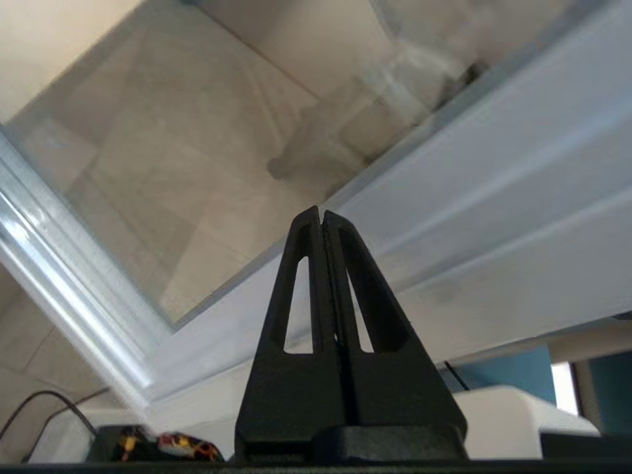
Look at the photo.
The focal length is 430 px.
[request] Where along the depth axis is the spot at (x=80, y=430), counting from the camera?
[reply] 90.7 centimeters
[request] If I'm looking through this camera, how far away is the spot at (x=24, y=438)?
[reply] 98.0 centimeters
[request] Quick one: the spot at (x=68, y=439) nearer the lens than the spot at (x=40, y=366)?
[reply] Yep
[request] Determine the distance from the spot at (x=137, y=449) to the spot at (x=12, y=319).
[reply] 47.2 centimeters
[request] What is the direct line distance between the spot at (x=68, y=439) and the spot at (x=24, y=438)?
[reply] 20.4 centimeters
